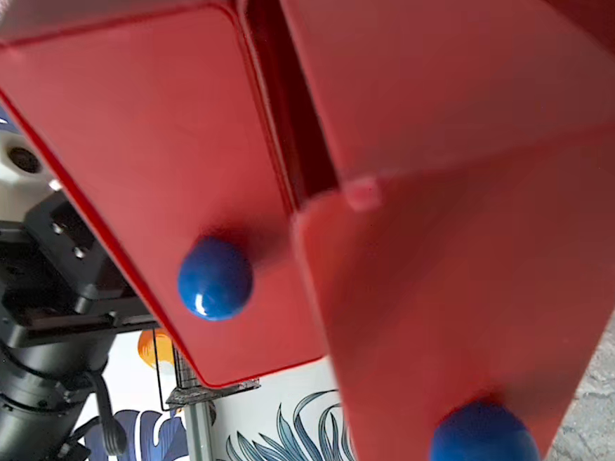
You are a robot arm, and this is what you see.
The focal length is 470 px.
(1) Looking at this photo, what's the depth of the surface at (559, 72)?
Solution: 0.088 metres
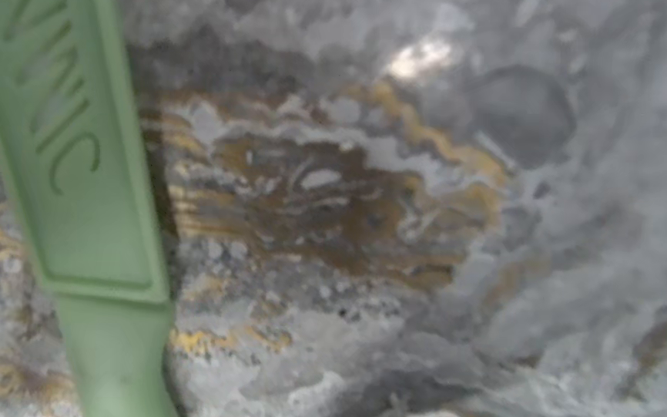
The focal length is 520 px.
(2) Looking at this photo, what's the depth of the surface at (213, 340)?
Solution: 0.088 metres
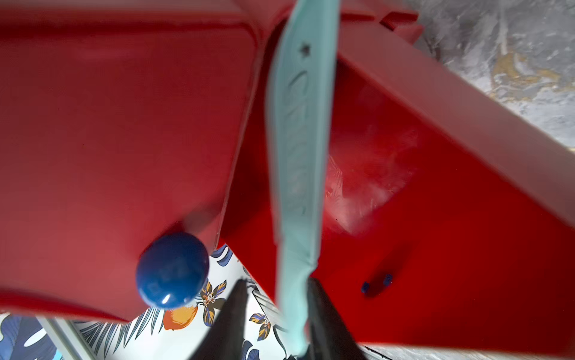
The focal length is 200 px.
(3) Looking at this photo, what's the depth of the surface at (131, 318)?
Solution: 0.137 metres
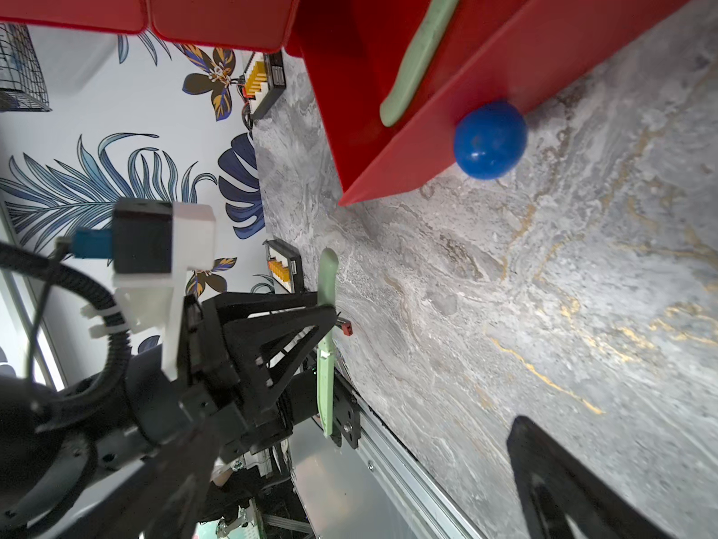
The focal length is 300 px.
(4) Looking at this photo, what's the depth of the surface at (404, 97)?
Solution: 0.204 metres
